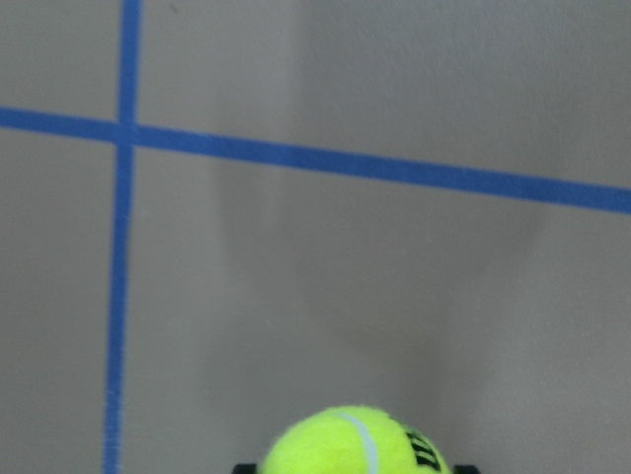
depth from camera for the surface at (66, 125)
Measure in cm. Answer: 21.4 centimeters
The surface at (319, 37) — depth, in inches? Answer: 7.5 inches
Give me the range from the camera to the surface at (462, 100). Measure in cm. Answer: 18.6 centimeters
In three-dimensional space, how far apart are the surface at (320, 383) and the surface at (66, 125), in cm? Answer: 17.0 centimeters
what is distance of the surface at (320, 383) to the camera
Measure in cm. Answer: 21.3 centimeters
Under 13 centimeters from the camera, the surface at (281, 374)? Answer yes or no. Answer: no
